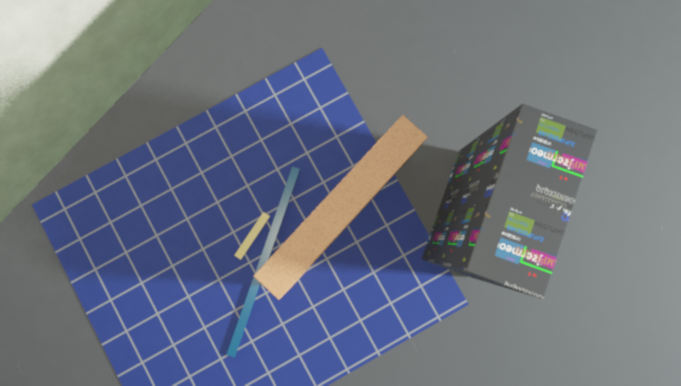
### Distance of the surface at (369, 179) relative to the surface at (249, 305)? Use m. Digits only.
0.272

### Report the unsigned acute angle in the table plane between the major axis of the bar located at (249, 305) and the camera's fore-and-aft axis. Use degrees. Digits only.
19

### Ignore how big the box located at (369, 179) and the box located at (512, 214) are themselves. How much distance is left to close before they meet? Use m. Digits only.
0.064

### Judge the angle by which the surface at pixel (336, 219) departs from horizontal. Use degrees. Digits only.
0

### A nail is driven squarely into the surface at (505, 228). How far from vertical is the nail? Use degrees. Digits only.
0

